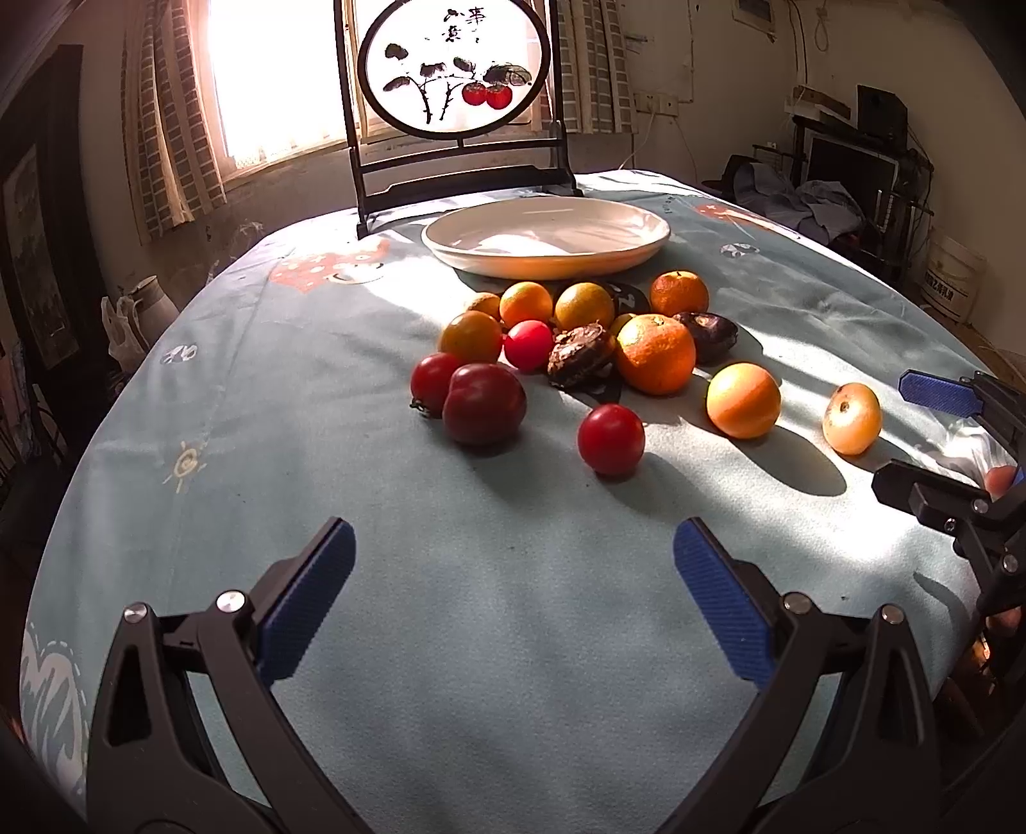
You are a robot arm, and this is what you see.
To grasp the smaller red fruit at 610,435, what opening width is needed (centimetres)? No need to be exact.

About 3 centimetres

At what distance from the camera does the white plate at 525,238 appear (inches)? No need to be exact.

About 16 inches

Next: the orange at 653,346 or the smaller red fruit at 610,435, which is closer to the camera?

The smaller red fruit

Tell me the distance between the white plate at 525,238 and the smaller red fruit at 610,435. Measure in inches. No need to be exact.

About 13 inches

